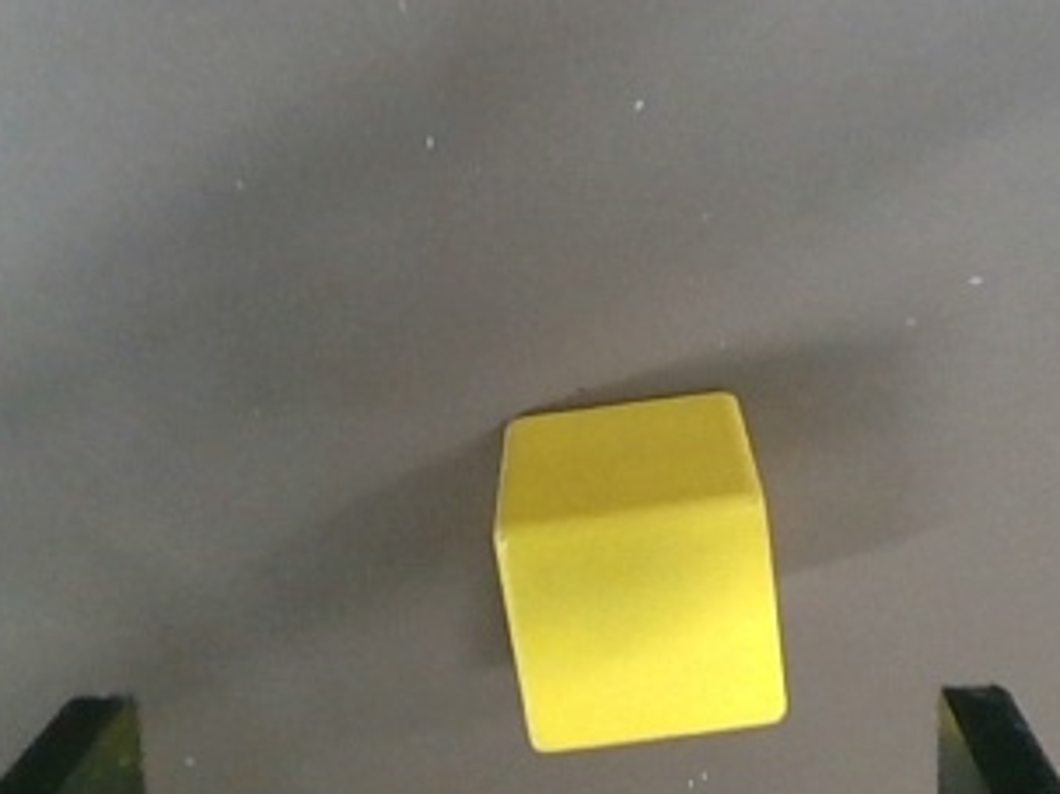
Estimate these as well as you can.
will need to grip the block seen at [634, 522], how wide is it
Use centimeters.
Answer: 5.1 cm
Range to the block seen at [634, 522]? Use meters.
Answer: 0.252 m
